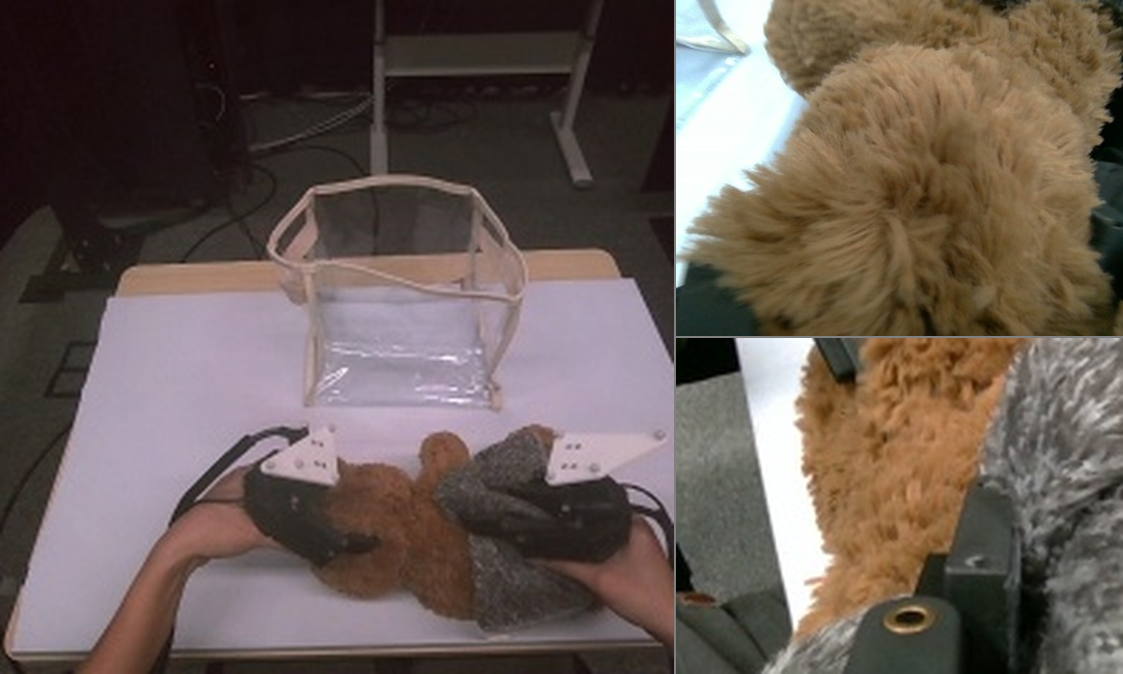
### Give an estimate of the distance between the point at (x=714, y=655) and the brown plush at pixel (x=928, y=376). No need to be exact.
25 centimetres

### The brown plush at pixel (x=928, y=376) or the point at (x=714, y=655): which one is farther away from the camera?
the point at (x=714, y=655)

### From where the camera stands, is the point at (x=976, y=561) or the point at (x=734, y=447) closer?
the point at (x=976, y=561)

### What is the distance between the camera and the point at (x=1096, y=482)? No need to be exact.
8 centimetres

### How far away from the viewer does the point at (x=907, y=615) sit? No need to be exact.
7 centimetres

